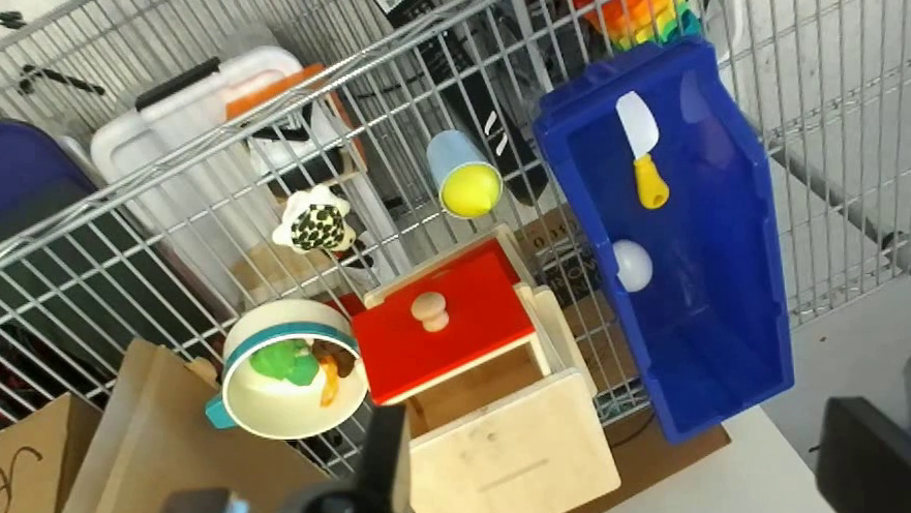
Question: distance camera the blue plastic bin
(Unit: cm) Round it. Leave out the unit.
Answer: 76

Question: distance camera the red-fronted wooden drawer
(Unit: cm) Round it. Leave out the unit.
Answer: 49

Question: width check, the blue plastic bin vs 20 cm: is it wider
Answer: Nope.

